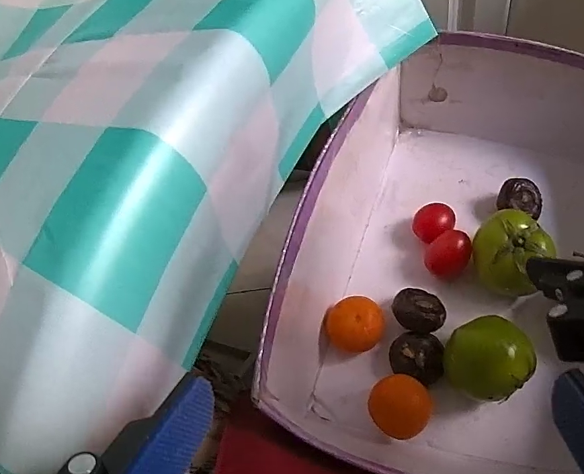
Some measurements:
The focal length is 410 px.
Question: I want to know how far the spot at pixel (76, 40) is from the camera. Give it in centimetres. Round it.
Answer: 18 centimetres

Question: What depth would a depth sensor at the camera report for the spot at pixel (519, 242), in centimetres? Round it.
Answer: 25 centimetres

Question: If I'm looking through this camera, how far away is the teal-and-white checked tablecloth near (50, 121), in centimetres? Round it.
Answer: 14 centimetres

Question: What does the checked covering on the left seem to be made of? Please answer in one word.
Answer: Fabric

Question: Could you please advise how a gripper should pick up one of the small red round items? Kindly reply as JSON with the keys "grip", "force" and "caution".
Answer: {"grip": "close the fingers evenly around its sides", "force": "gentle", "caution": "it may be soft, so avoid squeezing or dropping it"}

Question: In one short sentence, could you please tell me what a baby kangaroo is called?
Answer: A baby kangaroo is called a joey.

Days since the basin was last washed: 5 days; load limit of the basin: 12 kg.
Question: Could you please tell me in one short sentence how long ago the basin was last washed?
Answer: The basin was last washed 5 days ago.

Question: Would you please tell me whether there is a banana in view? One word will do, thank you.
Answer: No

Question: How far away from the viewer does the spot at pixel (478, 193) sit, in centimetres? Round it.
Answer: 33 centimetres

